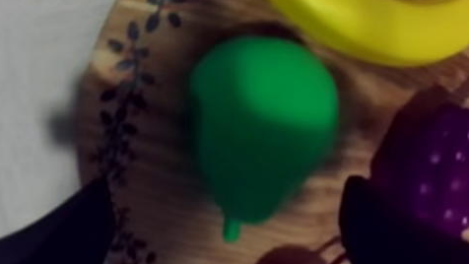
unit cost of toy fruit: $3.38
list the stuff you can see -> toy pear, banana, purple grape-like toy, dark red item with a stem, round wooden board, gripper fingers
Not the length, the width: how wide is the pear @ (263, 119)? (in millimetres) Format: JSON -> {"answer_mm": 60}
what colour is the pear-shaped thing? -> green
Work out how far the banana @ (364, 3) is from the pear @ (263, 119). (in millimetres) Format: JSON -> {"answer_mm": 63}
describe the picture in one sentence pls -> A gripper looks down at toy fruit, including a green pear and a yellow banana, on a round wooden board with a dark leafy vine pattern.
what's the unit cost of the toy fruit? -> The toy fruit costs $3.38 per unit.
